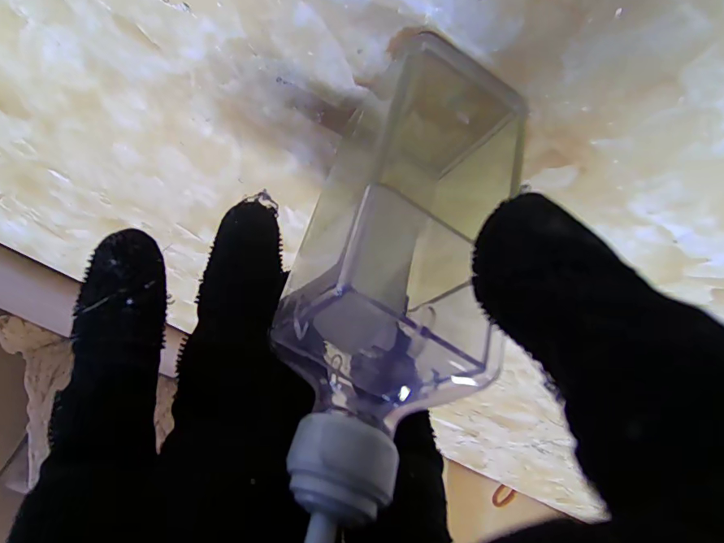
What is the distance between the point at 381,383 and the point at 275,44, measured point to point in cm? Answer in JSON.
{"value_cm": 12.6}

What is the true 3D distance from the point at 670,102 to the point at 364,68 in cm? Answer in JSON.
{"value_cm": 9.2}

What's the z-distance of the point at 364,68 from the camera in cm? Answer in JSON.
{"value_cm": 15.4}

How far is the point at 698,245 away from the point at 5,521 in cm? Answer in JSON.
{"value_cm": 36.5}

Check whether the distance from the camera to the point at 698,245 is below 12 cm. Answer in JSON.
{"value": false}

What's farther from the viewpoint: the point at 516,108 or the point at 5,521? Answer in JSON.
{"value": "point at 5,521"}

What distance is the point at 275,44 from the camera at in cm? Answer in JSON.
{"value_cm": 15.5}

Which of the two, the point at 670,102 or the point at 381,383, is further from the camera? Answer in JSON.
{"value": "point at 670,102"}

